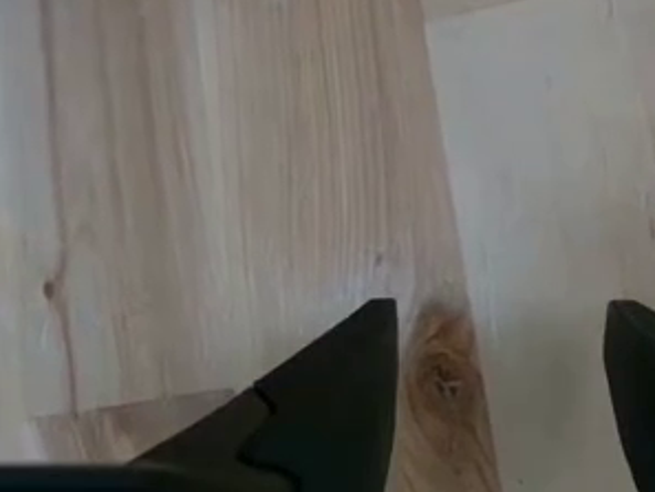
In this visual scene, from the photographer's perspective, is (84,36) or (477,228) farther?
(84,36)

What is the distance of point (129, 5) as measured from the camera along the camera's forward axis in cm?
14.6

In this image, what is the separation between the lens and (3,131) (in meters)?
0.153

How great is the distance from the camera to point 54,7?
0.152 meters

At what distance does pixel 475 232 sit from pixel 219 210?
0.047 meters

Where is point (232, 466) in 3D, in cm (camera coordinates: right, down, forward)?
(-0.8, 1.8, 6.2)

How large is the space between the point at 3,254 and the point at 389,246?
0.077 metres

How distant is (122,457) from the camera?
13.7 centimetres

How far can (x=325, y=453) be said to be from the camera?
67 millimetres

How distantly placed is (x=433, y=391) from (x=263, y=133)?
0.056 m

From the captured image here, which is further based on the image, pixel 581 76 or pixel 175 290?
pixel 175 290

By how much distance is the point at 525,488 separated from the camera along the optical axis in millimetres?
114

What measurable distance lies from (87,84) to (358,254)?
65 mm

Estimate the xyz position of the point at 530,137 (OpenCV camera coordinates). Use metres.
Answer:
(0.035, -0.019, 0.119)

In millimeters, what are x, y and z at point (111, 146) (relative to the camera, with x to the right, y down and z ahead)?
(-41, -19, 144)

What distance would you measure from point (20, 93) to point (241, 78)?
0.047 m

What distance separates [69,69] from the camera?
0.489 ft

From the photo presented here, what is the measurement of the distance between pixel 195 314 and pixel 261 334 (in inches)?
0.52

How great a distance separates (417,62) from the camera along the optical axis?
0.414ft

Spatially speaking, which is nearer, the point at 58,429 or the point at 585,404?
the point at 585,404

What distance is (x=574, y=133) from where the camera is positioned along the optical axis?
0.116 meters
